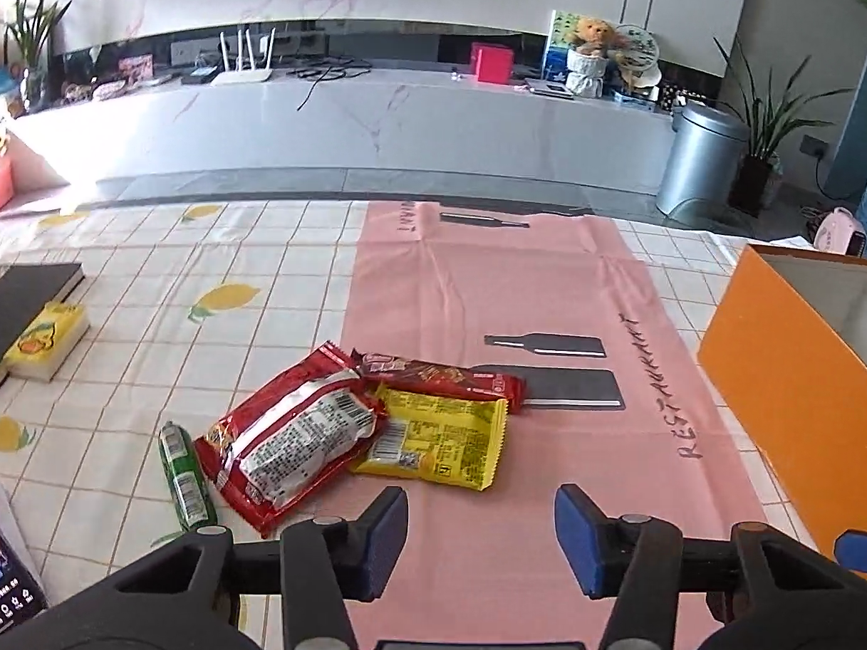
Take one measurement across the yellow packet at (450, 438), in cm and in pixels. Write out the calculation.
True size ≈ 7.2 cm
Endpoints: (384, 429), (502, 446)
Size in the image = √((502 - 384)² + (446 - 429)²) = 119 px
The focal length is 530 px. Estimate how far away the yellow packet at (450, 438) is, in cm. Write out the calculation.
Distance = focal length × true size / size in the image = 530 × 7.2 / 119 = 32.1 cm
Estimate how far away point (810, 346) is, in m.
0.310
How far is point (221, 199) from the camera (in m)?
1.431
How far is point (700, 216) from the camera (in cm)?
166.7
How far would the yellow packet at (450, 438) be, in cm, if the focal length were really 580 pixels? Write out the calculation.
Distance = focal length × true size / size in the image = 580 × 7.2 / 119 = 35.1 cm
